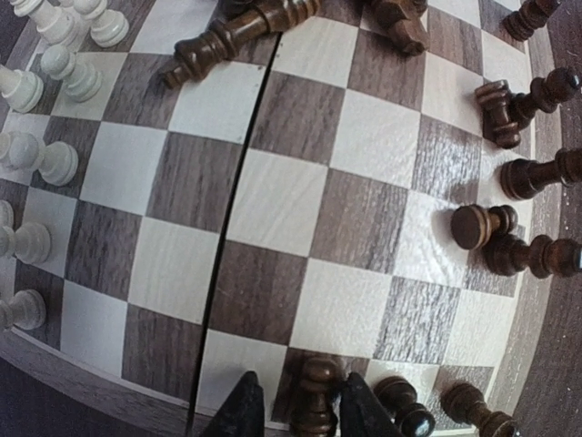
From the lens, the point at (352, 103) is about 4.0 inches away.
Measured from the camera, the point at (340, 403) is 3.6 inches away.
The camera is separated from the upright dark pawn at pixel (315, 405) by 3.5 inches.
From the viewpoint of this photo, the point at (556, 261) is 2.8 inches away.
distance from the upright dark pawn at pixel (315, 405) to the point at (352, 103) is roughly 4.1 inches
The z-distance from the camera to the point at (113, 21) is 3.4 inches.
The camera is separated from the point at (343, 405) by 3.4 inches.
